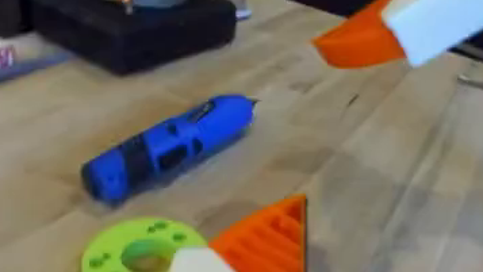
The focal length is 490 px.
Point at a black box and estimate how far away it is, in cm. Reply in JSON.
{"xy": [130, 42], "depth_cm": 59.3}
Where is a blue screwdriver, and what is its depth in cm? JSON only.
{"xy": [150, 157], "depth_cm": 43.0}
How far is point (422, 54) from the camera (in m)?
0.26
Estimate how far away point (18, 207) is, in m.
0.40
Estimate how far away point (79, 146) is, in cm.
47.8
